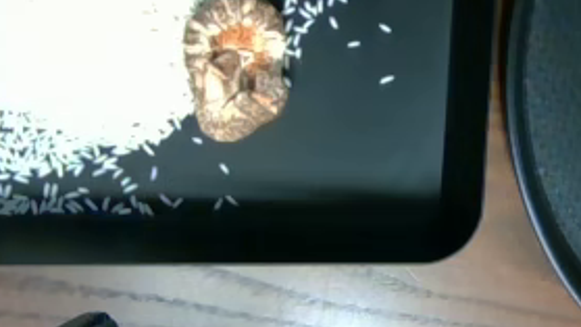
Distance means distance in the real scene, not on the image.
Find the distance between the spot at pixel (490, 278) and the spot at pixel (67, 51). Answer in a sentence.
Taking depth into account, the spot at pixel (490, 278) and the spot at pixel (67, 51) are 222mm apart.
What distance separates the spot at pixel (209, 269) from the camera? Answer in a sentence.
The range from the camera to the spot at pixel (209, 269) is 334mm.
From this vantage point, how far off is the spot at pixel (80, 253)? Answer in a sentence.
The z-distance from the camera to the spot at pixel (80, 253) is 316mm.
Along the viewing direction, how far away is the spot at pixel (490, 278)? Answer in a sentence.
The distance between the lens and the spot at pixel (490, 278) is 334mm.
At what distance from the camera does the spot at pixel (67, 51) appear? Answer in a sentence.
From the viewpoint of this photo, the spot at pixel (67, 51) is 314mm away.
